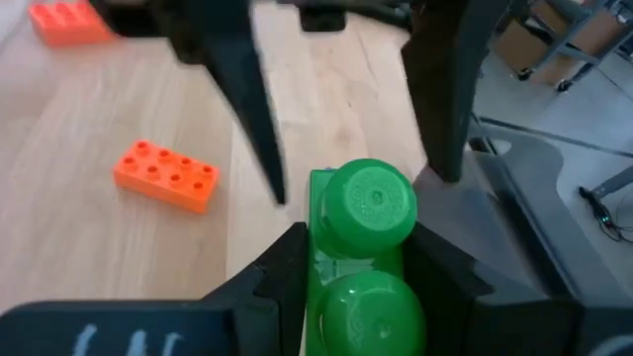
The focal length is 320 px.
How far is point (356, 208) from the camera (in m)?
0.083
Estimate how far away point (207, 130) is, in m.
0.282
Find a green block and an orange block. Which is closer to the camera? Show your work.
Green block: pixel (366, 321), depth ≈ 7.4 cm
Orange block: pixel (176, 179), depth ≈ 22.2 cm
Compare the depths: 7.4 < 22.2
Closer: green block
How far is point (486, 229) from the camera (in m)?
0.222
